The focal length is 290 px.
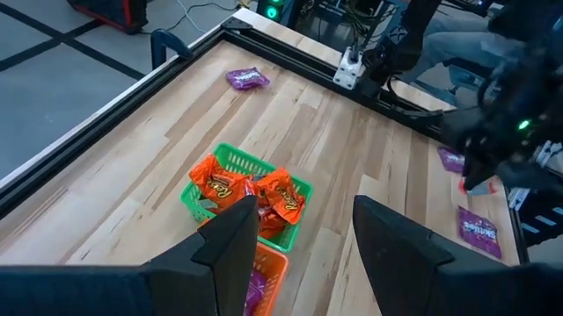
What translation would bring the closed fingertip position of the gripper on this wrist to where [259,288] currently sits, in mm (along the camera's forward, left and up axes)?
(240, 40, -139)

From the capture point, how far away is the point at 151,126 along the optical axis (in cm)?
47.3

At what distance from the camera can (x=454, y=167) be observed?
2.029ft

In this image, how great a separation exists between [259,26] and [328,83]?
0.828ft

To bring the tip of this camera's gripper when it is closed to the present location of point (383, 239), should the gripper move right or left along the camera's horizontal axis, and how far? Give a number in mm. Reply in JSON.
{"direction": "right", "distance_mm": 19}

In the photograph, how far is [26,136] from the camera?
1316 mm

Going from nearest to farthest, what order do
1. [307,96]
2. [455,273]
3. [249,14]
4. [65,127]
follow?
[455,273] < [307,96] < [249,14] < [65,127]

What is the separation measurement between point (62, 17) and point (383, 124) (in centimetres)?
228.6

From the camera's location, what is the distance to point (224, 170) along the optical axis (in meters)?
0.389

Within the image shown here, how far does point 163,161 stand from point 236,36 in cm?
38.8

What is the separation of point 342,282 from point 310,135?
27.6 cm

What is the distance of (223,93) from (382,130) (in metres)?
0.352

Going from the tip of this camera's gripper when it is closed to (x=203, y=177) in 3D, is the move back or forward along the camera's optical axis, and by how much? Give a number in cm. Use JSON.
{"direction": "forward", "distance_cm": 26.1}

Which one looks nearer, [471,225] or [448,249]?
[448,249]

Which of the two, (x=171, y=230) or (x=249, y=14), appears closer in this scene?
(x=171, y=230)

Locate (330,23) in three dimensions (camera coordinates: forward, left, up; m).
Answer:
(2.427, -0.402, 1.178)

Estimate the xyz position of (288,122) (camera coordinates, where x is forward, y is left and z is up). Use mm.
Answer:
(569, -11, 76)

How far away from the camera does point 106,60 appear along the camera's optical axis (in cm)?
174.5

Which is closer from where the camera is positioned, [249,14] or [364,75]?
[364,75]

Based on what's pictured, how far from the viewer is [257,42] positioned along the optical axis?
682 millimetres

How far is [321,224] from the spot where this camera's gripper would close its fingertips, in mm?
351

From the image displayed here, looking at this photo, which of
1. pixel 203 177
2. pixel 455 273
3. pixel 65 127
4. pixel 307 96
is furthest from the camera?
pixel 65 127

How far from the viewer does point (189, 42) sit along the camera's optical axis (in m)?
2.084

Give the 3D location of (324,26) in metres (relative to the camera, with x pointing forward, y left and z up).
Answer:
(2.457, -0.354, 1.161)

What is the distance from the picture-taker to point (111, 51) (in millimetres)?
1808

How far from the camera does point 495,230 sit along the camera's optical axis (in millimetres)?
533

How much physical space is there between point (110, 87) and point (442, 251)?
6.304 feet
